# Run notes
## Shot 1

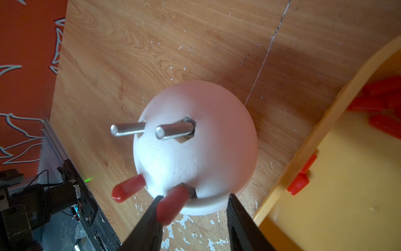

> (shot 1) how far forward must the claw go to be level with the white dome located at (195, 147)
~1.2 cm
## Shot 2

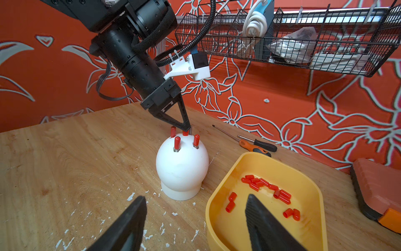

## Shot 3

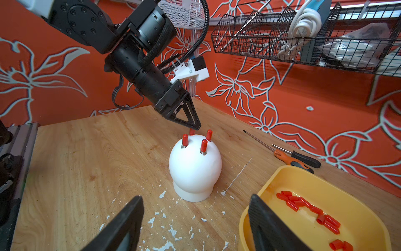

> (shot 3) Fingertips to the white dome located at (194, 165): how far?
~18.0 cm
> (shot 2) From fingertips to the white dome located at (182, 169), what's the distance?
~18.3 cm
